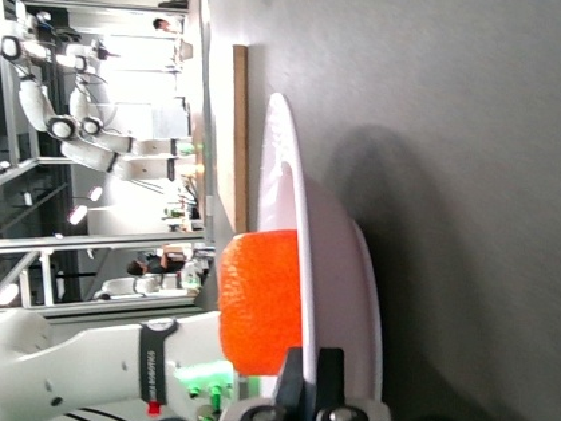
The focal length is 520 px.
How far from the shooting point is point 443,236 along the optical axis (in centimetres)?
15.9

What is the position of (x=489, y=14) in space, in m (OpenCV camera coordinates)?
(0.055, -0.052, 0.130)

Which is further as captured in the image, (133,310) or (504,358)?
(133,310)

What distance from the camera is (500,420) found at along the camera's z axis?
0.432 ft

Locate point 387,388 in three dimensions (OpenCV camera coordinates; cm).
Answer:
(4.4, 7.3, 21.0)

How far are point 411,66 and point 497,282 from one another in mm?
85

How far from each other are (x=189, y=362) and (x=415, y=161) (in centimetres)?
67.1

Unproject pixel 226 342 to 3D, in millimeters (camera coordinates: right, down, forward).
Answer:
(-21, 54, 216)

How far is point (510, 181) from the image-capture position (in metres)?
0.12

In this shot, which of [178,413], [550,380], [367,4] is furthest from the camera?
[178,413]

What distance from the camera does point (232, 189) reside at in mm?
690

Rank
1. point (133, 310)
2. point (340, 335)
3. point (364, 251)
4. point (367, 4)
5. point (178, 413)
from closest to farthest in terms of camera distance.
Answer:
1. point (340, 335)
2. point (364, 251)
3. point (367, 4)
4. point (178, 413)
5. point (133, 310)

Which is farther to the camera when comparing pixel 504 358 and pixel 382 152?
pixel 382 152

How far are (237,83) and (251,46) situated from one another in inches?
3.02

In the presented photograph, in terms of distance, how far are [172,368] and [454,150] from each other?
0.70m

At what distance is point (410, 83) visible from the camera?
178 millimetres

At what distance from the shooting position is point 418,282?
0.18m

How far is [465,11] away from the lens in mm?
142

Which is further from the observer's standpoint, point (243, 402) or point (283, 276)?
point (283, 276)

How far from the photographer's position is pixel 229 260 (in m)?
0.22

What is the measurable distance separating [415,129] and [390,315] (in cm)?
7.5

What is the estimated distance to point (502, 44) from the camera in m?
0.12

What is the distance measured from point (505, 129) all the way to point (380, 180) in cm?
8.6
